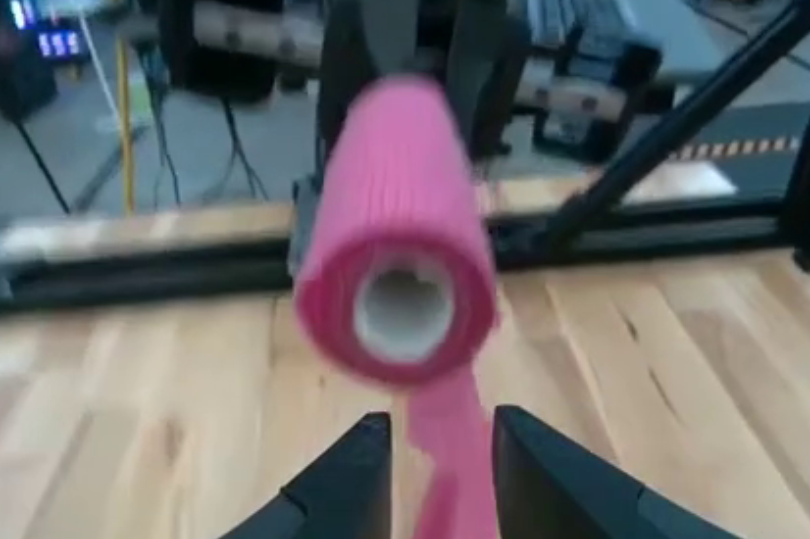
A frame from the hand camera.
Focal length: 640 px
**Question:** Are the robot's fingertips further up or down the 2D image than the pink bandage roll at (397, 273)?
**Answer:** Down.

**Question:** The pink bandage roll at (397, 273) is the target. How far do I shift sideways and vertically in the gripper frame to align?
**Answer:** 9mm left / 28mm up.

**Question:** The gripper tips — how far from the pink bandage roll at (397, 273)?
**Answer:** ~29mm.

